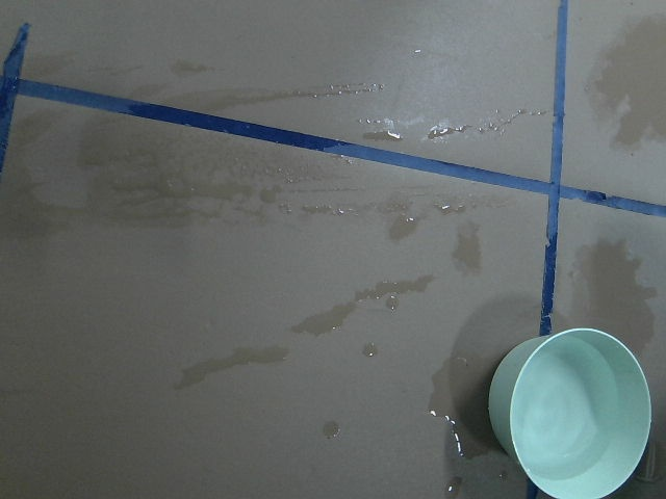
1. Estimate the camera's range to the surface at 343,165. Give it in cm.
Roughly 34.8 cm from the viewpoint.
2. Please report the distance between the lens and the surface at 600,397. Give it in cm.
Roughly 37.4 cm.
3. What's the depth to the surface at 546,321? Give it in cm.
The camera is 38.5 cm from the surface at 546,321.
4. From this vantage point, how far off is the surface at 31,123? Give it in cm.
Roughly 29.5 cm.
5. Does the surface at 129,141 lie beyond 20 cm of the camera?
yes
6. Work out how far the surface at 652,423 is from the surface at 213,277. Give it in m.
Around 0.382 m, point to point.
